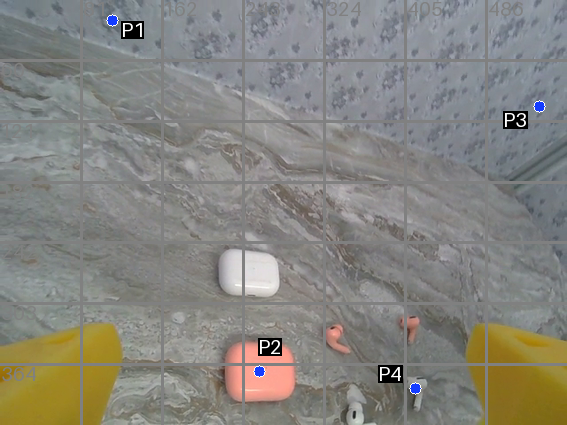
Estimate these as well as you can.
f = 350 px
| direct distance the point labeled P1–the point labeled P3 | 74.9 cm |
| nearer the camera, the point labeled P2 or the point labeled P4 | The point labeled P2 |
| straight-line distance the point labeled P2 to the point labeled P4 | 17.7 cm |
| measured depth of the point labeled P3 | 66.7 cm |
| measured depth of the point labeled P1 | 42.9 cm |
